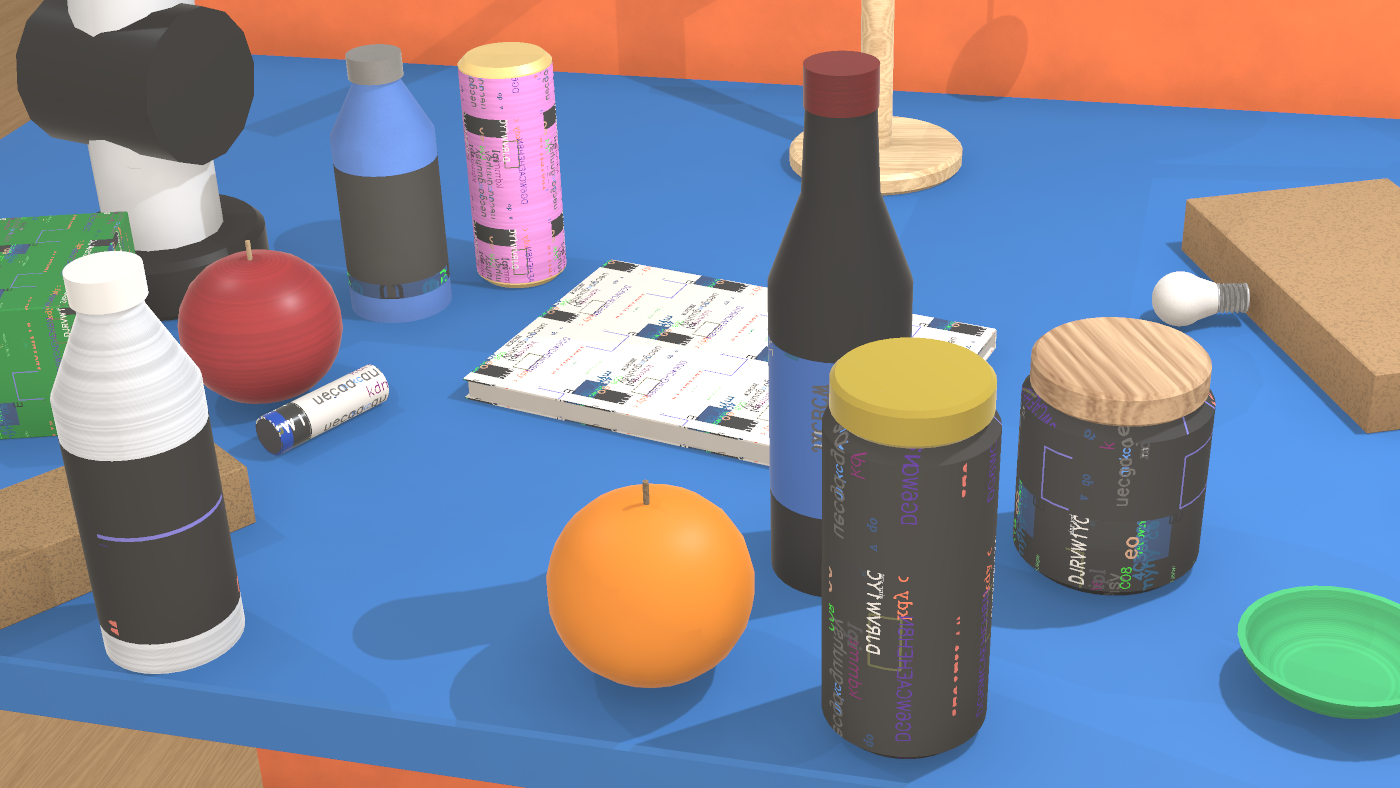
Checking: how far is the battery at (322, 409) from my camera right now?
Somewhere near 94.7 centimeters.
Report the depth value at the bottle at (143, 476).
I'd estimate 74.0 centimeters.
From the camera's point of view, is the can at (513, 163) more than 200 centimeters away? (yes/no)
No.
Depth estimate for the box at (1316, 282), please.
That's 100.1 centimeters.
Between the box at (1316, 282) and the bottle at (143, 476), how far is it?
About 61.1 centimeters.
